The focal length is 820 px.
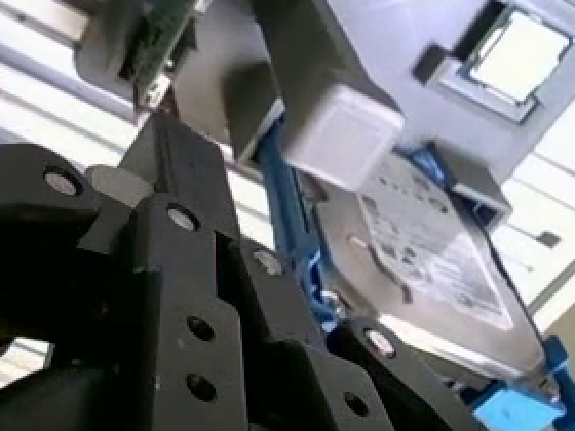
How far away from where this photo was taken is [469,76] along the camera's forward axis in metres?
0.38

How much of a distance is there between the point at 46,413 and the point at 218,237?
0.169ft

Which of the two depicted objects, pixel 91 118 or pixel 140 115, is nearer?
pixel 140 115

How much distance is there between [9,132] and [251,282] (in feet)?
0.97

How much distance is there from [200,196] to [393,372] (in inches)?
1.65

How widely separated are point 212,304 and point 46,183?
0.100 ft

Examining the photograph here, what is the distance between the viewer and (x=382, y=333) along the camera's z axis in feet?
0.41

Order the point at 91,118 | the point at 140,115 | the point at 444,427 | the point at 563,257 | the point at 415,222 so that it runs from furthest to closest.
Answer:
1. the point at 563,257
2. the point at 91,118
3. the point at 415,222
4. the point at 140,115
5. the point at 444,427

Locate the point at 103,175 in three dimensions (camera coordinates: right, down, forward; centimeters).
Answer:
(-3.0, -0.7, 13.0)

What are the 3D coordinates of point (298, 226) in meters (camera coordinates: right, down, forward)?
(0.003, 0.004, 0.293)

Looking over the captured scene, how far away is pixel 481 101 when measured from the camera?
38.7 cm

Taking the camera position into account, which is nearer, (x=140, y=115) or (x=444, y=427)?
(x=444, y=427)

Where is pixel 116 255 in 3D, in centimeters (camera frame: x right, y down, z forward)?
(-2.3, 0.5, 10.8)

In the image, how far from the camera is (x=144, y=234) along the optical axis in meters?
0.11

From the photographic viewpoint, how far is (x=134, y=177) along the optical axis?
135mm

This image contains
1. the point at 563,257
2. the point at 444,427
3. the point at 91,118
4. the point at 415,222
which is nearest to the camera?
the point at 444,427

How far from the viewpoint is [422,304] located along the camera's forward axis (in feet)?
0.97

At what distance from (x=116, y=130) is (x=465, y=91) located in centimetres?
16.1

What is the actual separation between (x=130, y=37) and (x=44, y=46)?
2.40 inches

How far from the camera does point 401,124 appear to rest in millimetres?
243

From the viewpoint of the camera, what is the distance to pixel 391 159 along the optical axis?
0.39 meters

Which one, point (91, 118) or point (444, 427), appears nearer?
point (444, 427)

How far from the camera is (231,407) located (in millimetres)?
82
